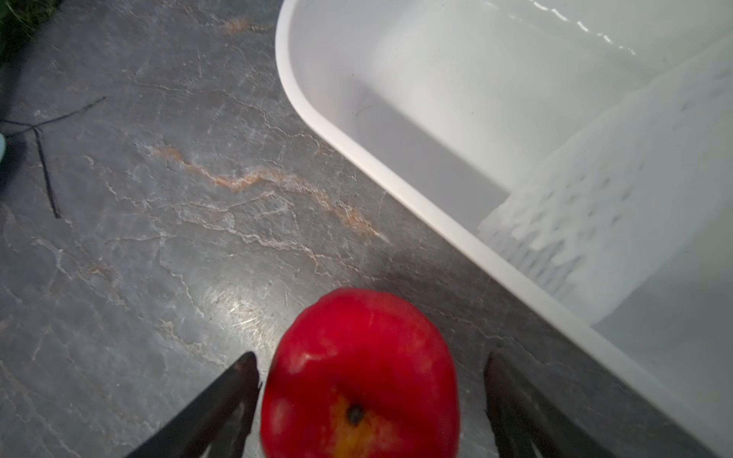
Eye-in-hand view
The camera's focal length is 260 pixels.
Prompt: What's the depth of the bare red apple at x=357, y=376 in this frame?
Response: It's about 79 mm away.

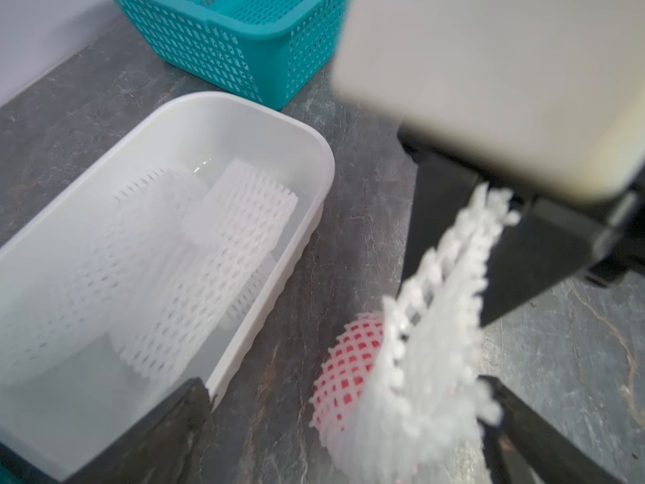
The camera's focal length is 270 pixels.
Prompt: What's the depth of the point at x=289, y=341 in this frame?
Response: It's about 222 mm away.

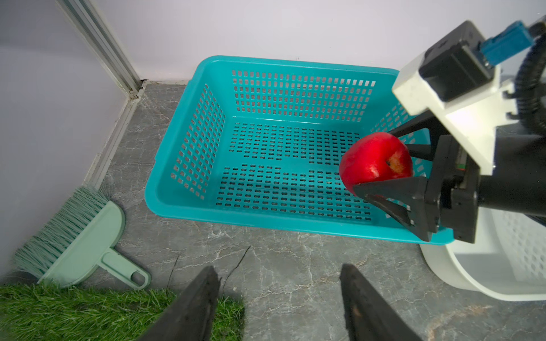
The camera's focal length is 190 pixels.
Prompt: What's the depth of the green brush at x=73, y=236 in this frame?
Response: It's about 283 mm away.

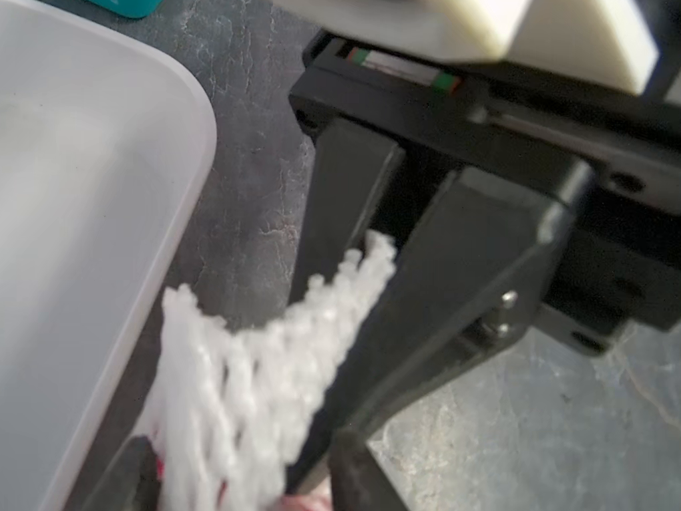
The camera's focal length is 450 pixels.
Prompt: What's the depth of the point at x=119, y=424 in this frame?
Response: It's about 191 mm away.

